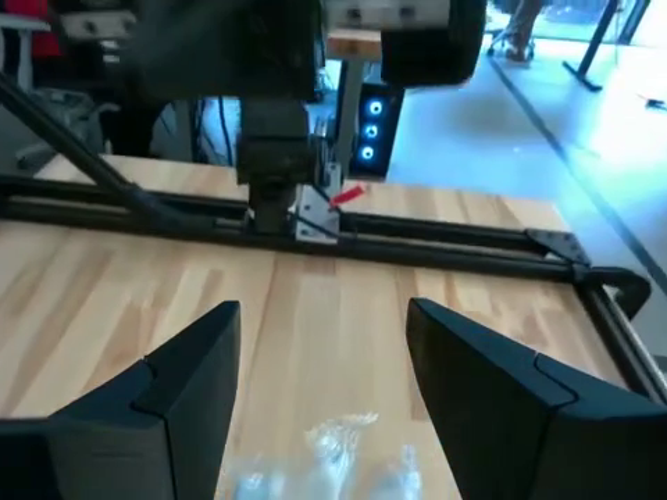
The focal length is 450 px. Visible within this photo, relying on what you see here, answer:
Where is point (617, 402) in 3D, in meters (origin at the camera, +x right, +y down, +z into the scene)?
(0.039, 0.021, 0.066)

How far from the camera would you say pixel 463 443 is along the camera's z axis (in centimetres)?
8.4

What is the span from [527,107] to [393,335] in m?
3.036

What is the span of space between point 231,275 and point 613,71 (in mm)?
4161

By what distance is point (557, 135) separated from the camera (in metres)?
2.780

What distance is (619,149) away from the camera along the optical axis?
8.935 feet

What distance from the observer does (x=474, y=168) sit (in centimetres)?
240.5

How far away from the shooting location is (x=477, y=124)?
110.39 inches

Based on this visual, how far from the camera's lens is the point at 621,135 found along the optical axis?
287.4 centimetres

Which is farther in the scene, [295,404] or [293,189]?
[293,189]

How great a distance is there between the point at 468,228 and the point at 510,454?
53.5cm

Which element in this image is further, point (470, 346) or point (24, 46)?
point (24, 46)

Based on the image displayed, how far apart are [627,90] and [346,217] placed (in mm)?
3678

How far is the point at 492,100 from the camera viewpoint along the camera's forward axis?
309.2 cm

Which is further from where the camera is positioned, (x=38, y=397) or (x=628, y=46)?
(x=628, y=46)

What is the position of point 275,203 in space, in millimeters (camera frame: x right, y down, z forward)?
(-66, -53, 509)

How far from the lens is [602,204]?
7.393 ft
